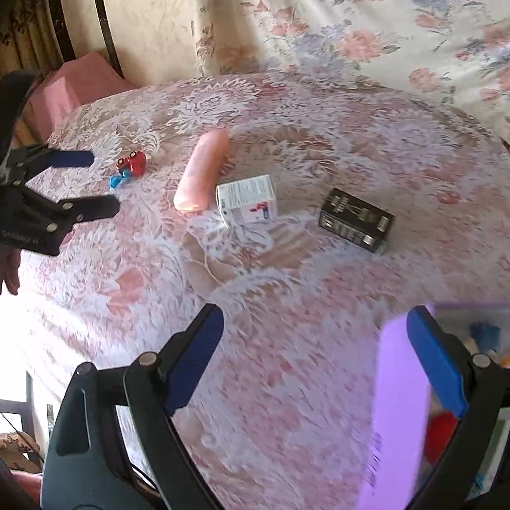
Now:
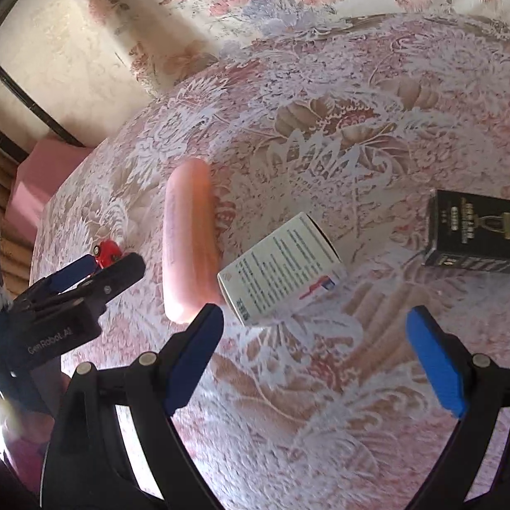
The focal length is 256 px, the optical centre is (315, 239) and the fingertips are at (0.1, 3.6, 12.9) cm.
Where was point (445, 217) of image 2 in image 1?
[331, 199]
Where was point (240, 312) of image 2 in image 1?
[221, 204]
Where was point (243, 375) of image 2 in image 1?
[199, 248]
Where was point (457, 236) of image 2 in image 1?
[332, 208]
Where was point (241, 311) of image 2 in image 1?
[221, 204]
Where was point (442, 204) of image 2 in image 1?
[332, 193]
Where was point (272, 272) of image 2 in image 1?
[244, 192]
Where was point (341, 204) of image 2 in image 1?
[289, 184]
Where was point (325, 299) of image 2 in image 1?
[261, 223]
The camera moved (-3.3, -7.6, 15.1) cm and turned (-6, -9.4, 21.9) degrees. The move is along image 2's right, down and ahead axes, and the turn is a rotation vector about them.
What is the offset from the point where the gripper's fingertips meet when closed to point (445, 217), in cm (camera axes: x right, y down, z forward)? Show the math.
Same point in image 1: (331, 199)
Lens distortion: too large to triangulate
Estimated depth ≈ 12.8 cm
Right of the camera ≈ 7.2 cm
Down from the camera ≈ -1.2 cm
Offset = (right, down, depth) - fingertips = (7.2, -1.2, 12.8) - (0.1, 3.6, 12.9) = (7.1, -4.8, -0.1) cm
If I closed now, would that point be between the fingertips? no
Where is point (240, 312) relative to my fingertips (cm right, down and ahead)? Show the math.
Same point in image 1: (221, 204)
Lens distortion: small
Corrected for the turn = (221, 204) rotated by (6, 9.4, -21.9) degrees = (254, 208)
Disparity in y = 208 - 312 = -104 px
Pixels from centre = 208 - 239 = -31 px
Depth = (focal length × move down - pixels from centre × move ahead) / disparity = (256 × (-7.6) - (-31) × 15.1) / (-104) = (-1945.6 - (-468.1)) / (-104) = -1477.5 / (-104) = 14.2 cm
Right of the camera ≈ -4.4 cm
Down from the camera ≈ 4.3 cm
Offset = (right, down, depth) - fingertips = (-4.4, 4.3, 14.2) - (0.1, 3.6, 12.9) = (-4.5, 0.7, 1.3) cm
If I closed now, would that point be between the fingertips? maybe
